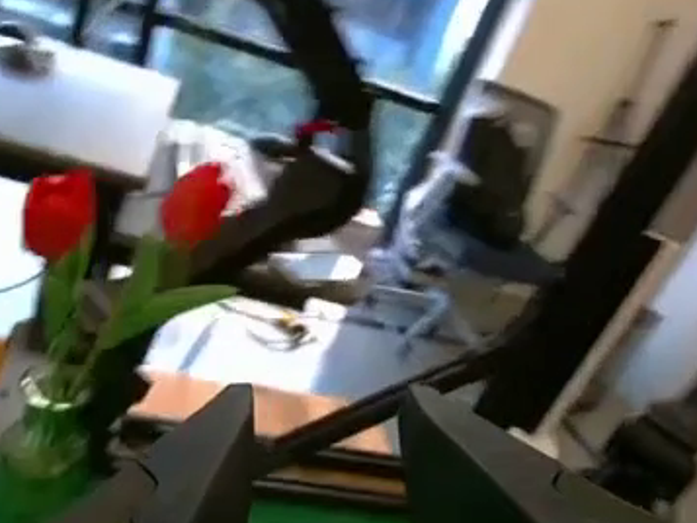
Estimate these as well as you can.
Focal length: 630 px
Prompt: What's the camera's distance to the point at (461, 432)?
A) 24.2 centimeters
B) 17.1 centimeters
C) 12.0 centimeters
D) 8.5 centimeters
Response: D

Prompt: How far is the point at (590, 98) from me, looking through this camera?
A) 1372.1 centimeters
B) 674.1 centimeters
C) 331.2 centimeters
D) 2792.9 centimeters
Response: C

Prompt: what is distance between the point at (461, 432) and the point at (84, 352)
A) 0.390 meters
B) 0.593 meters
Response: A

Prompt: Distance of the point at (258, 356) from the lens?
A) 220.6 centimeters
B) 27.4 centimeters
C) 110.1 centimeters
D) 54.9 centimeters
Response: A

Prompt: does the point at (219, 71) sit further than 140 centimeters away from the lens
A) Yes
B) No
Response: A

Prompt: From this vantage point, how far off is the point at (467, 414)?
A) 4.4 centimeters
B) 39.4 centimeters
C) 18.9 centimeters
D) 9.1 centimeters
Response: D

